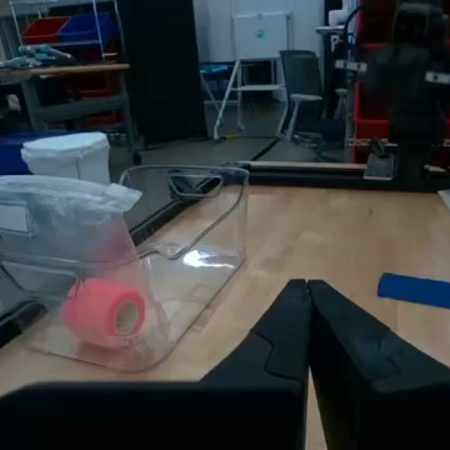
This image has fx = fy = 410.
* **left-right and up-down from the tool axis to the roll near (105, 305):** 5.6 inches left / 4.5 inches down
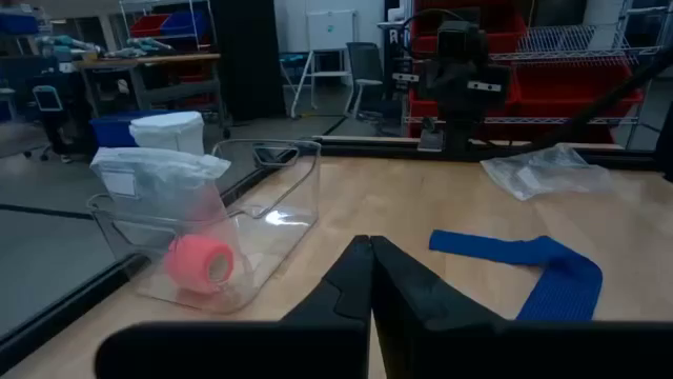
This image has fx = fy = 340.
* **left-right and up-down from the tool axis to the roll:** 5.8 inches left / 4.7 inches down
